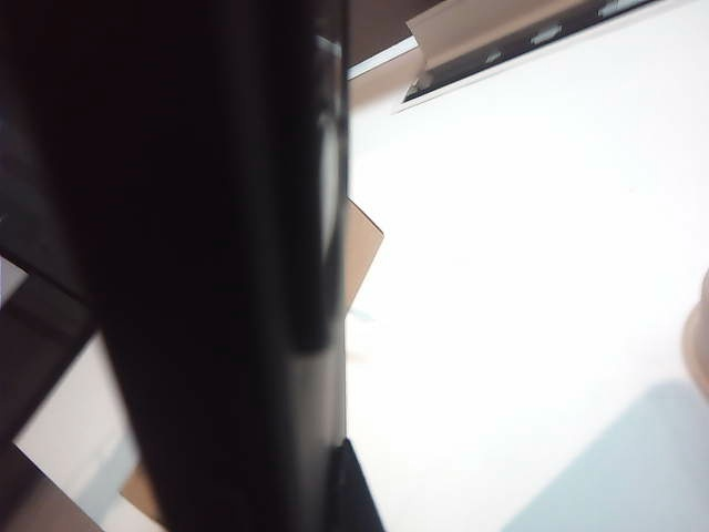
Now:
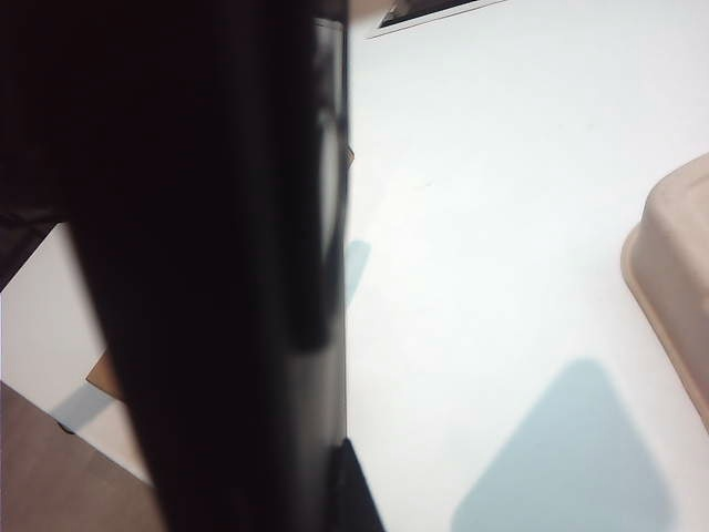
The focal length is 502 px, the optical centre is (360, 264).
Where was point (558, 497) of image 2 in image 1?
out of view
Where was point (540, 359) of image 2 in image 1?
[599, 470]
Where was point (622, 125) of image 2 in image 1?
[664, 187]
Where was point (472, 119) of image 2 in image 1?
[501, 188]
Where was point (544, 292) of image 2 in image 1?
[596, 385]
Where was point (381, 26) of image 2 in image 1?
[405, 100]
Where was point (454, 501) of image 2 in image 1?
out of view
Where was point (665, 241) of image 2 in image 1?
out of view
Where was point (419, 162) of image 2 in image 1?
[449, 238]
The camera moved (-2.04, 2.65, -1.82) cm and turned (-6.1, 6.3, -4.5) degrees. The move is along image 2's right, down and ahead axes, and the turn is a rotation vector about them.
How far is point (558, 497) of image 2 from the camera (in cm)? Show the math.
In image 1: out of view, so can't triangulate
Depth by eye ≈ 23.7 cm
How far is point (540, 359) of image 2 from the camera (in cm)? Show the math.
In image 1: (599, 470)
Lens distortion: small
Without the rotation = (599, 470) rotated by (6.1, -6.3, 4.5) degrees = (514, 417)
Shift in y = 417 − 359 = 58 px
Pixels from centre = 417 − 264 = 153 px
Depth = (focal length × move down − pixels from centre × move ahead) / shift = (502 × 2.65 − 153 × (-1.82)) / 58 = (1330.3 − (-278.46)) / 58 = 1608.76 / 58 = 27.7 cm
